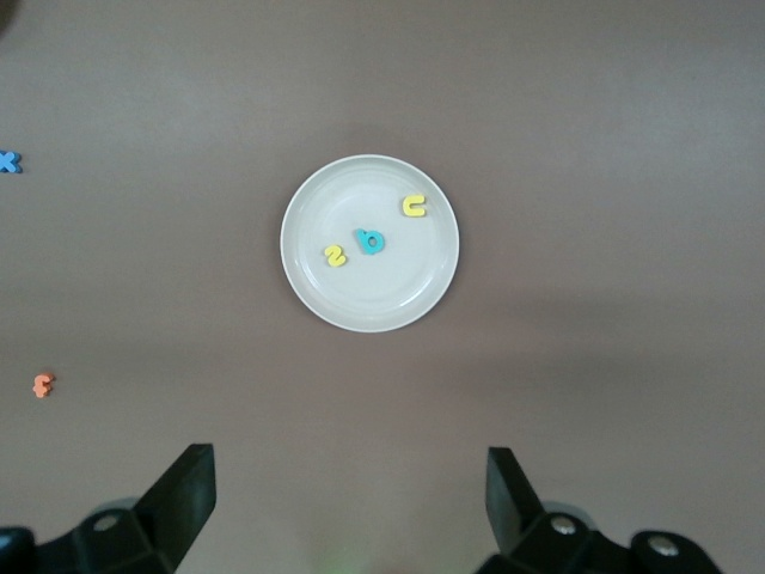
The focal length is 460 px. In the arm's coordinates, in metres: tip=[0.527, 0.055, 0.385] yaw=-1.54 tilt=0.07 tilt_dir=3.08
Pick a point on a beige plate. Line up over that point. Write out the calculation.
Beige plate: at (383, 293)
Spot straight below the gripper: (374, 278)
Gap right in the picture ≈ 0.009 m
Gap up in the picture ≈ -0.017 m
Picture right, in the arm's axes = (cos(yaw), sin(yaw)) = (cos(-1.54), sin(-1.54)) = (0.031, -1.000)
Picture up, in the arm's axes = (-sin(yaw), cos(yaw)) = (1.000, 0.031)
Move = gap right · picture right + gap up · picture up = 0.009 · (0.031, -1.000) + (-0.017) · (1.000, 0.031) = (-0.017, -0.010) m
New position = tip + move = (0.527, 0.055) + (-0.017, -0.010) = (0.510, 0.045) m
Length of the move = √((-0.017)² + (-0.010)²) = 0.01972 m
Lined up before moving (within 0.02 m)? 0.01972 < 0.02, so yes
